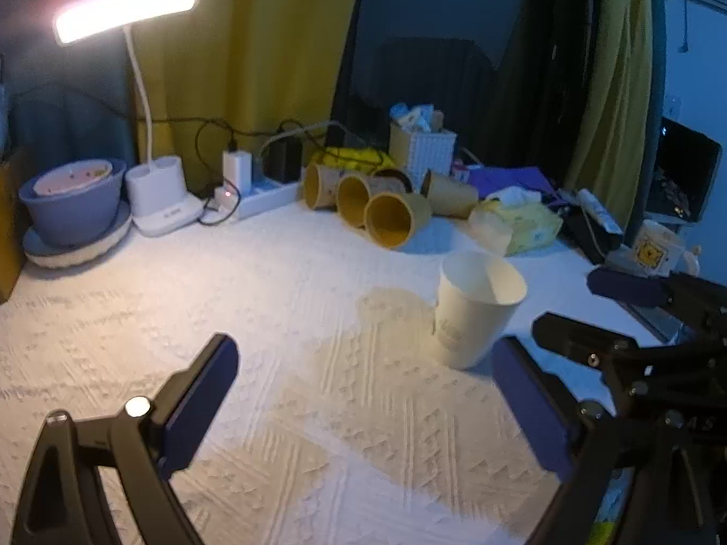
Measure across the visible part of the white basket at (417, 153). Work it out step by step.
Physical span ~ 11.7 cm
Opposite edges: (390, 154), (451, 163)
Apparent span = sqrt((451 - 390)**2 + (163 - 154)**2) = 62 px
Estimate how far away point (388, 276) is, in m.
0.374
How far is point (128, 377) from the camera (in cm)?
19.9
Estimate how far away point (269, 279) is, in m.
0.342
